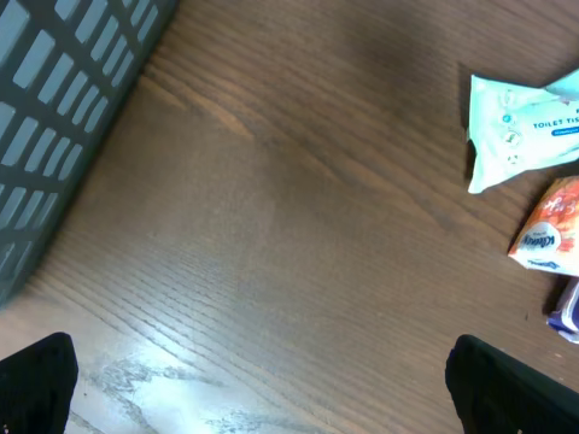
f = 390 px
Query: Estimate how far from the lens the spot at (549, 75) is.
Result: 33.6 centimetres.
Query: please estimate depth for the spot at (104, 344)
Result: 29.2 centimetres.
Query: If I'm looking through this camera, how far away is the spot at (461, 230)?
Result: 32.2 centimetres.
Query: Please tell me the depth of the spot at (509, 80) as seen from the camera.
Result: 33.3 centimetres.
